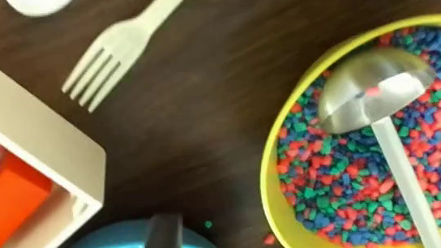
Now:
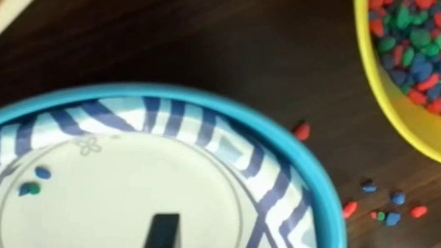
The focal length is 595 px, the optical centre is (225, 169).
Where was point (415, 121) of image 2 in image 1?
out of view
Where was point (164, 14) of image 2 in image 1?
[178, 179]
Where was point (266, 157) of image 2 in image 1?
out of view
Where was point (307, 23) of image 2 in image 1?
hidden
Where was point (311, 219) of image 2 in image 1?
out of view
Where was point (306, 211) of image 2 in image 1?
out of view
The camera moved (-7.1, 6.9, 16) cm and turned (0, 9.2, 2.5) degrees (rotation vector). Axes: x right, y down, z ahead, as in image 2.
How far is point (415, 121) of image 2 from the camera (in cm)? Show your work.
Match in image 1: out of view, so can't triangulate
Depth ≈ 21.7 cm
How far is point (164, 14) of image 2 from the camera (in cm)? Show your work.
Match in image 1: (178, 179)
Lens distortion: small
Corrected for the turn = (178, 179) rotated by (0, -9.2, -2.5) degrees = (80, 183)
Parallax in y = 183 − 14 = 169 px
Pixels from centre = 183 − 169 = 14 px
Depth = (focal length × move down − pixels from centre × move ahead) / parallax = (595 × 6.9 − 14 × 16) / 169 = (4105.5 − 224) / 169 = 3881.5 / 169 = 23.0 cm
